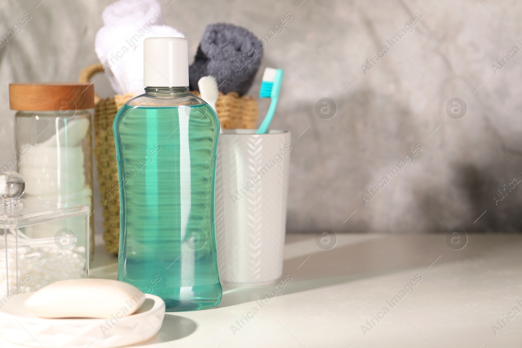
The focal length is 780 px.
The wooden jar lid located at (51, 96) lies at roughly 65 centimeters from the camera.
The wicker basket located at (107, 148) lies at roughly 69 centimeters from the camera.
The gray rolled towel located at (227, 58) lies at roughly 67 centimeters from the camera.
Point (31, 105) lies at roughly 65 centimeters from the camera.
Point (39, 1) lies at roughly 80 centimeters from the camera.
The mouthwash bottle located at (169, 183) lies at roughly 58 centimeters from the camera.
